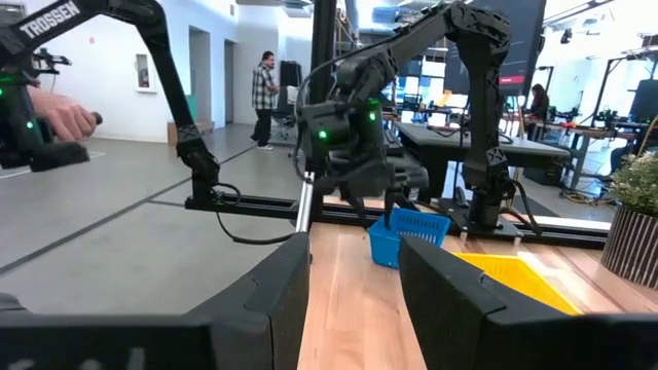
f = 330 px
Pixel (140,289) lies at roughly 1.9 meters from the camera.
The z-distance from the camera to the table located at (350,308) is 0.4 meters.
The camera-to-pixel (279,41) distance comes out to 5.5 meters.
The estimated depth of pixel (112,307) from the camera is 1.8 meters.
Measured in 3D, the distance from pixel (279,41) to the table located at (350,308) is 5.8 meters.
